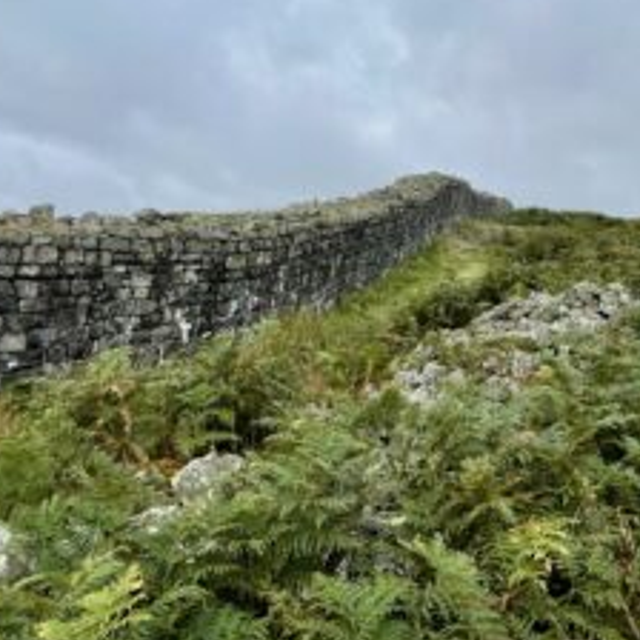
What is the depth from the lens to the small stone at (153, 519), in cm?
348.3
